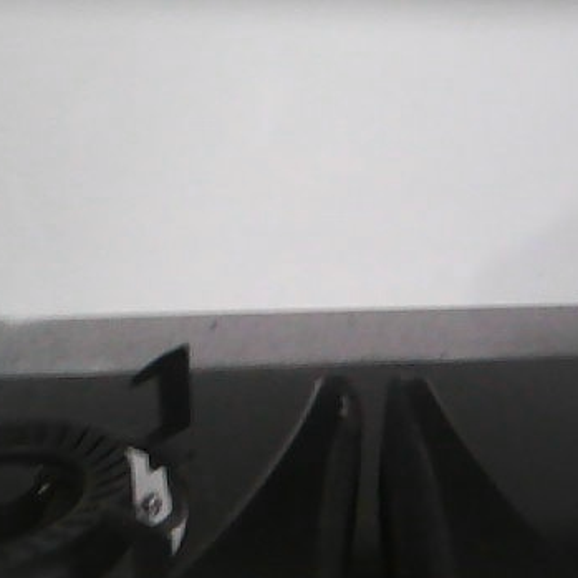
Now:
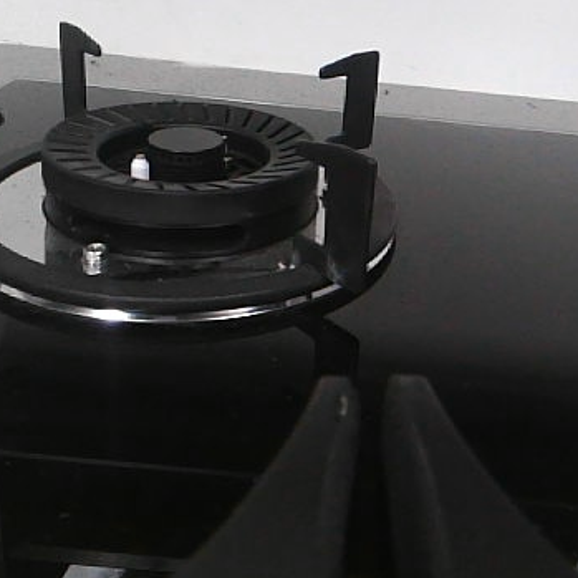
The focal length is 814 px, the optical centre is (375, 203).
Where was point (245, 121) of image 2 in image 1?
[61, 439]
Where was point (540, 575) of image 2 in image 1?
on the gripper
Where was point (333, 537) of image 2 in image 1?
on the gripper
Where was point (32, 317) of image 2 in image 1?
out of view
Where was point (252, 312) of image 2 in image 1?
out of view
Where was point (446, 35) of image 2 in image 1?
[266, 264]
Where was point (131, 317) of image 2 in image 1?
out of view
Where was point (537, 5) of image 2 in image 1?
[345, 230]
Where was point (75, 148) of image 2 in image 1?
out of view
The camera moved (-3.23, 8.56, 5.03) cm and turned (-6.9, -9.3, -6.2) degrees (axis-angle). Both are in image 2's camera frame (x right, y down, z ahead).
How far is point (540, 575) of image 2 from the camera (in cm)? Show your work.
In image 1: it moves with the camera, so can't triangulate
Depth ~ 7.0 cm
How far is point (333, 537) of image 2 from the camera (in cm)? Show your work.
In image 1: it moves with the camera, so can't triangulate
Depth ~ 7.3 cm
